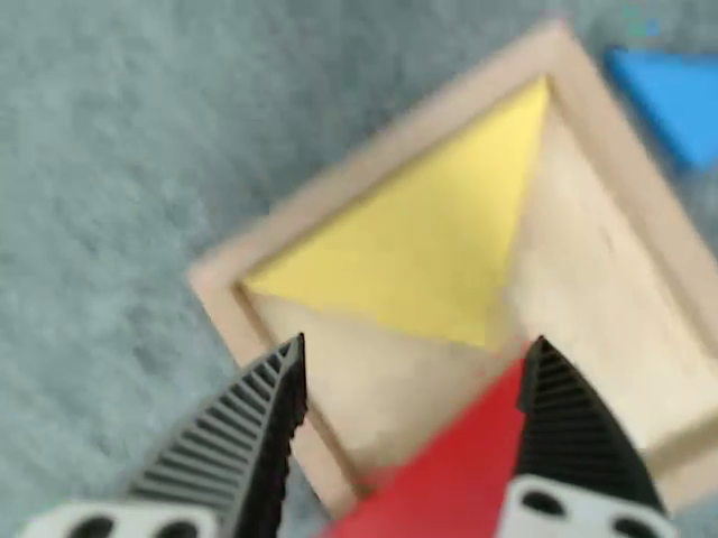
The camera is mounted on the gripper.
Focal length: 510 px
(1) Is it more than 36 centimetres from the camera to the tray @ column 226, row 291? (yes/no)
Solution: No
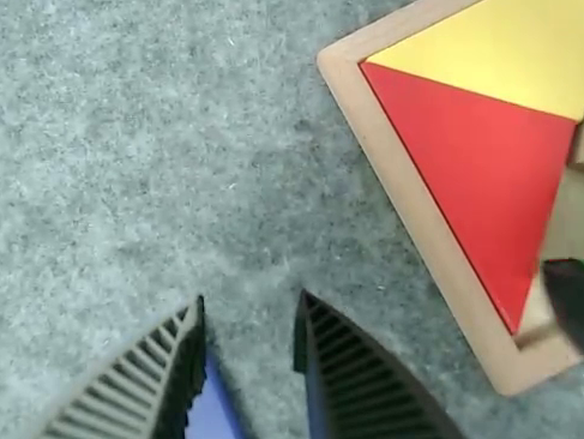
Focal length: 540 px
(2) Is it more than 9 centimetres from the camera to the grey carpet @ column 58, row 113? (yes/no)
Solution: Yes
